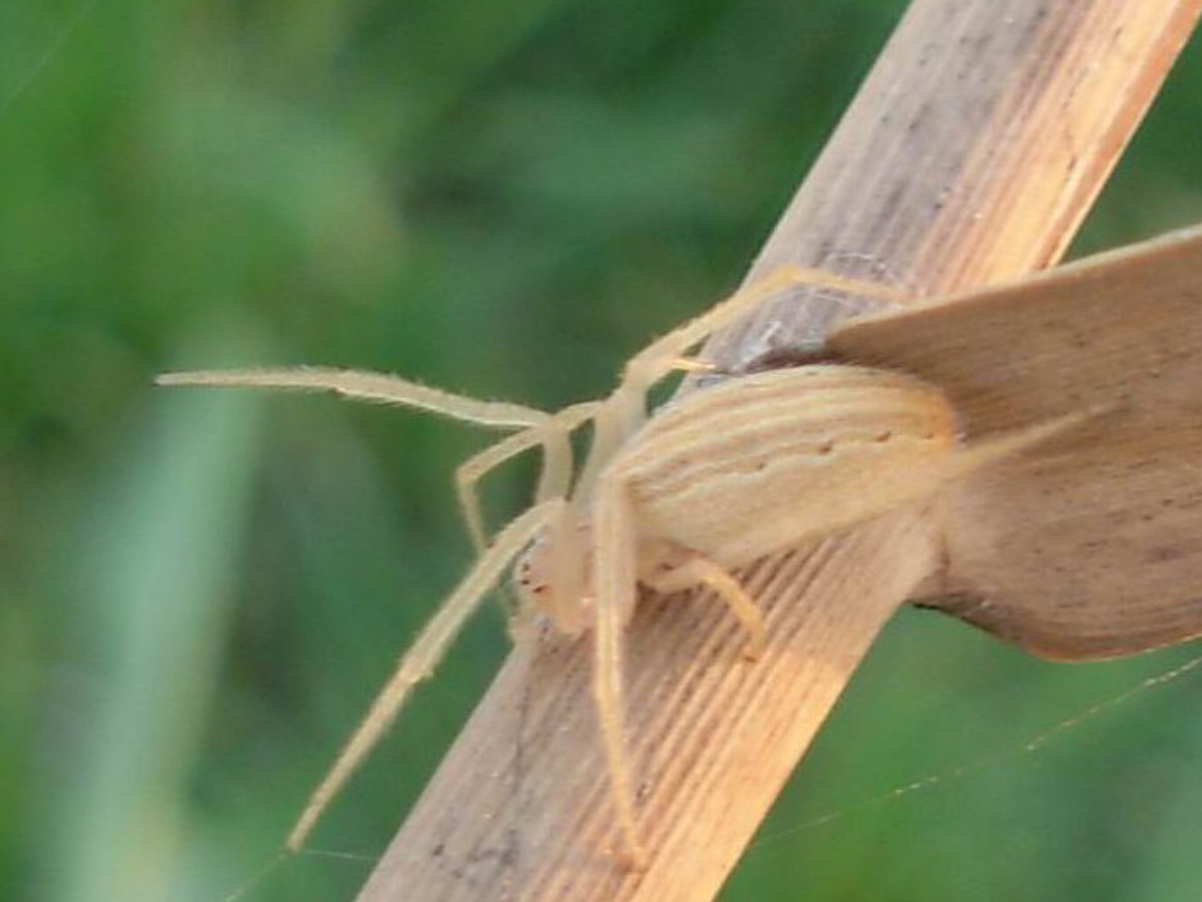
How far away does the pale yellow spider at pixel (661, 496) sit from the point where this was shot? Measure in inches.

about 2.2 in

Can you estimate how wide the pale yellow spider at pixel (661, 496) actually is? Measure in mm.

about 10 mm

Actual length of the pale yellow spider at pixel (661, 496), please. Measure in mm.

about 18 mm

